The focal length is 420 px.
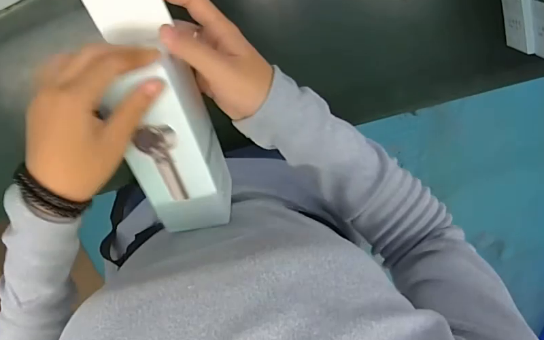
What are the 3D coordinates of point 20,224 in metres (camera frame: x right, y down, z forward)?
(-0.169, 0.037, 0.246)

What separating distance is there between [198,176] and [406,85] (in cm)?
36.1

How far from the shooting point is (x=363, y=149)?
0.341 m

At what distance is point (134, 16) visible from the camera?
292 millimetres

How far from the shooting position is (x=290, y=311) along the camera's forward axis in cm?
21.1

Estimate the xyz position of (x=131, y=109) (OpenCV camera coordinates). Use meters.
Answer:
(-0.093, -0.042, 0.268)

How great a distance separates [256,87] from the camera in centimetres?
29.1

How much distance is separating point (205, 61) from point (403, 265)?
0.781 feet

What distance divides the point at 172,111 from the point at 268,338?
0.563 ft

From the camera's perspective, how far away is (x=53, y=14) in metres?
0.465

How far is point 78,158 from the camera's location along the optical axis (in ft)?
0.832

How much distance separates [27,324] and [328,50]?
1.525 ft

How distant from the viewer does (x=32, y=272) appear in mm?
262

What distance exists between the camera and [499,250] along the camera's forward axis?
1658mm

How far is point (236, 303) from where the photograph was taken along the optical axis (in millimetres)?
220

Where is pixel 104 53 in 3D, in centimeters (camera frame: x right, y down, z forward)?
(-10.6, -7.8, 25.1)
